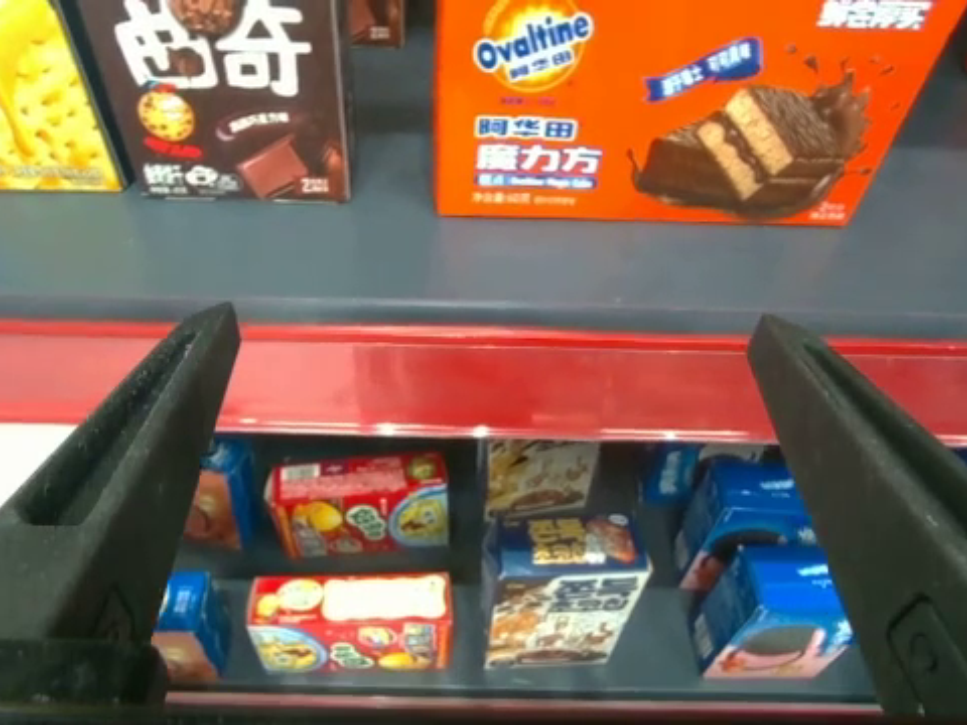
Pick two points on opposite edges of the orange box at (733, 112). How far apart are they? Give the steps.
Actual size ≈ 15.8 cm
Opposite edges: (438, 112), (905, 112)
Apparent size = 905 - 438 = 467 px
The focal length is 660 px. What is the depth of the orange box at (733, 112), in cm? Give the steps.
Depth = focal length · actual size / apparent size = 660 · 15.8 / 467 = 22.3 cm
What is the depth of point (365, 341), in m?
0.22
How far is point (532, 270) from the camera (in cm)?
24.2
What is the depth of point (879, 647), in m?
0.09
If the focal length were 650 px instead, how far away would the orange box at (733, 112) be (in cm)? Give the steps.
Depth = focal length · actual size / apparent size = 650 · 15.8 / 467 = 22.0 cm
